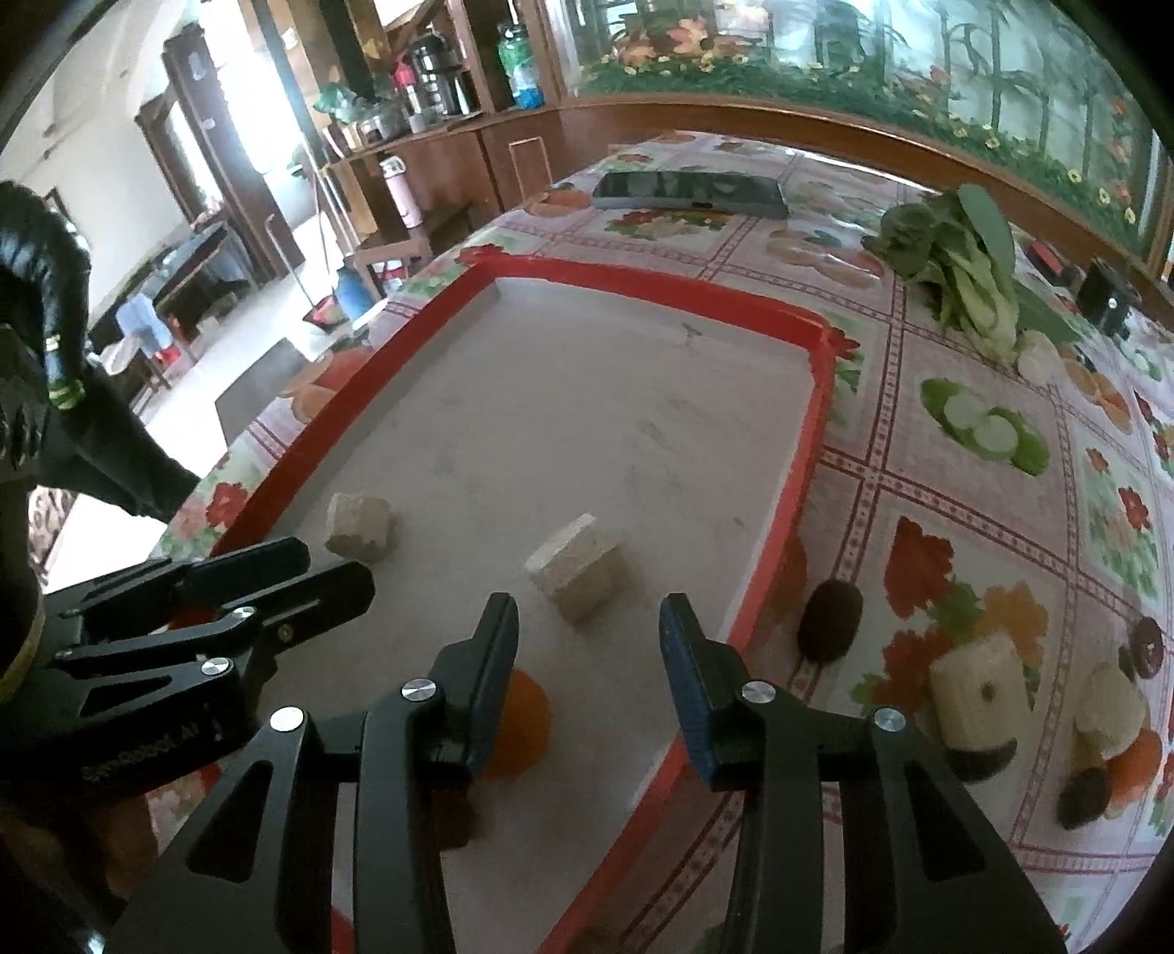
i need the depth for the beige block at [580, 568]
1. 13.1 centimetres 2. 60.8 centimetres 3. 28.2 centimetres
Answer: 1.
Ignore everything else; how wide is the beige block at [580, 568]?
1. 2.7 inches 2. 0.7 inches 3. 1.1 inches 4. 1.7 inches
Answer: 3.
